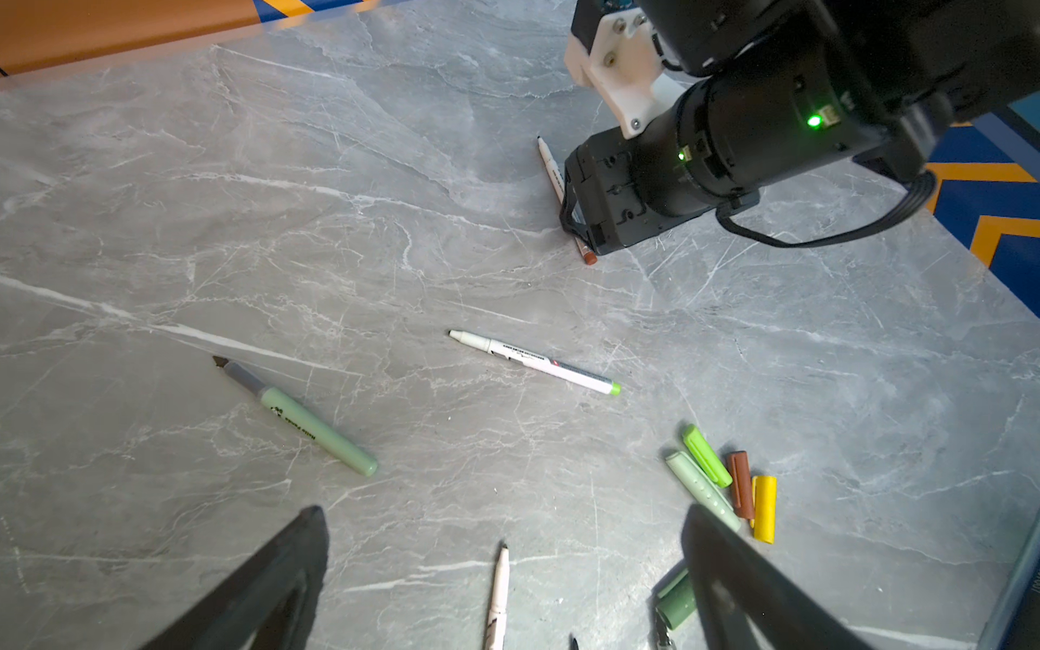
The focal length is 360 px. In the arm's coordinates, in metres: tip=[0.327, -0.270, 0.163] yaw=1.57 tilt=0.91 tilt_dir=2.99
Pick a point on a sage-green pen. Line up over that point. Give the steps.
Sage-green pen: pixel (306, 422)
Spot straight below the gripper: (466, 507)
Offset right in the image ~ -0.099 m
Offset up in the image ~ 0.045 m
Image right, in the arm's axes = (cos(yaw), sin(yaw)) = (cos(1.57), sin(1.57)) = (0.001, 1.000)
Image up, in the arm's axes = (-sin(yaw), cos(yaw)) = (-1.000, 0.001)
Move = offset right * image right + offset up * image up = -0.099 * (0.001, 1.000) + 0.045 * (-1.000, 0.001) = (-0.045, -0.099) m
New position = tip + move = (0.327, -0.270) + (-0.045, -0.099) = (0.282, -0.369) m
Distance to move = sqrt((-0.045)**2 + (-0.099)**2) = 0.109 m
Lined up already (within 0.02 m)? 0.109 >= 0.02, so no
